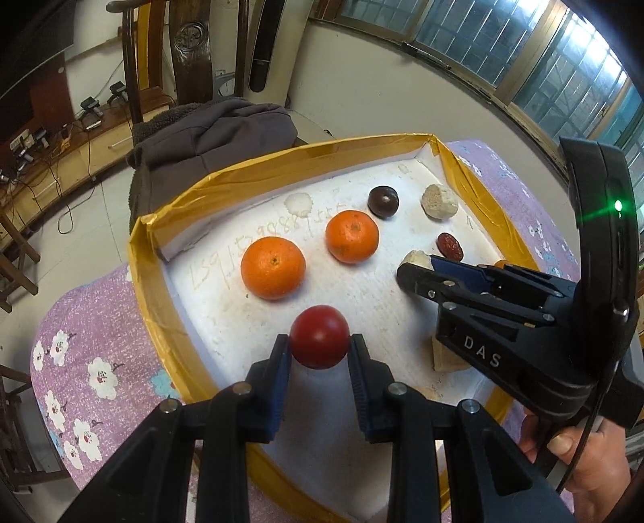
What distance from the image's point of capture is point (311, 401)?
0.126 metres

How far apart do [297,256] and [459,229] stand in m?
0.198

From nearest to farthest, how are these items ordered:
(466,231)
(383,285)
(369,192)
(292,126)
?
(383,285) → (369,192) → (466,231) → (292,126)

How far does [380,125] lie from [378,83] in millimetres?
282

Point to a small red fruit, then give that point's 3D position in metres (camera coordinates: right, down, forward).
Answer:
[320,337], at (0.001, 0.026, 0.106)

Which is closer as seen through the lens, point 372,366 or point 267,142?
point 372,366

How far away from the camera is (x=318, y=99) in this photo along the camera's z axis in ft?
4.785

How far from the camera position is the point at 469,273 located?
0.487 feet

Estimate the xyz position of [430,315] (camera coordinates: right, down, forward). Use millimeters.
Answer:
(86, 29, 174)

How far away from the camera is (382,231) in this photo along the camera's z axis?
195mm

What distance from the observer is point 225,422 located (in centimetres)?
5.9

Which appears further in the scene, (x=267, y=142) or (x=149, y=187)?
(x=267, y=142)

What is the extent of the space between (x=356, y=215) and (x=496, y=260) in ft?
0.666

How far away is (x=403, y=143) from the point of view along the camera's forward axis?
0.221 metres

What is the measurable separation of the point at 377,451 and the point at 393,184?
22.8cm

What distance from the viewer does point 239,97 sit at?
0.651 metres

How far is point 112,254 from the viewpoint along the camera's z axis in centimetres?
85.1

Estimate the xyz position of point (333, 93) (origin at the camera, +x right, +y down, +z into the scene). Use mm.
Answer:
(104, -1253, 1347)
